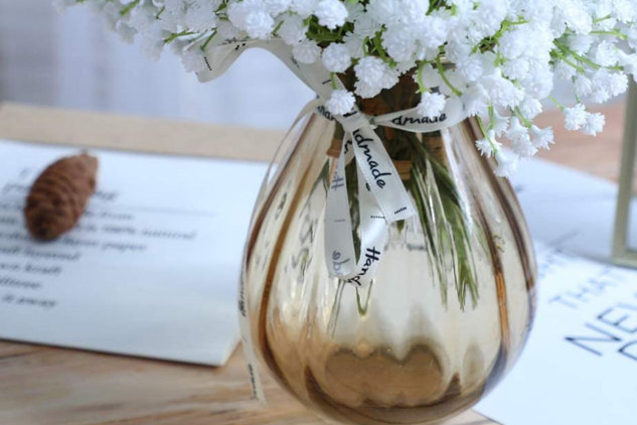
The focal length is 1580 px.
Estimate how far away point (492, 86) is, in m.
0.58
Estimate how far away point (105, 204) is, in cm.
87.3
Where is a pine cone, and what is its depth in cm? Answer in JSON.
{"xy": [60, 195], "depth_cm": 83.8}
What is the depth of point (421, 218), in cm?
65.1
